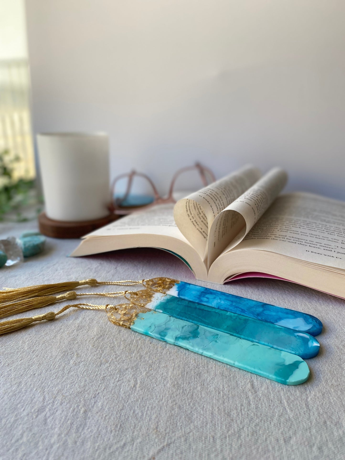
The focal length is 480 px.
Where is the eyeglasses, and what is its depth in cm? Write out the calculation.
Position in the image: (154, 198)
Opposite edges: (111, 203), (212, 172)
Apparent size = √((212 - 111)² + (203 - 172)²) = 106 px
True size ≈ 13.5 cm
Depth = focal length × true size / apparent size = 480 × 13.5 / 106 = 61.1 cm
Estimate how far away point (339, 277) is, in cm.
38.9
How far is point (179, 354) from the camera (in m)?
0.349
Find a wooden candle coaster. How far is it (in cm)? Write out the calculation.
Position in the image: (70, 226)
Opposite edges: (40, 228), (118, 217)
Apparent size = √((118 - 40)² + (228 - 217)²) = 79 px
True size ≈ 8.8 cm
Depth = focal length × true size / apparent size = 480 × 8.8 / 79 = 53.5 cm
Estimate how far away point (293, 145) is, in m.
0.606
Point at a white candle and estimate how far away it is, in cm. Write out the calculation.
Position in the image: (74, 175)
Opposite edges: (69, 133), (81, 220)
Apparent size = √((81 - 69)² + (220 - 133)²) = 88 px
True size ≈ 9.5 cm
Depth = focal length × true size / apparent size = 480 × 9.5 / 88 = 51.8 cm
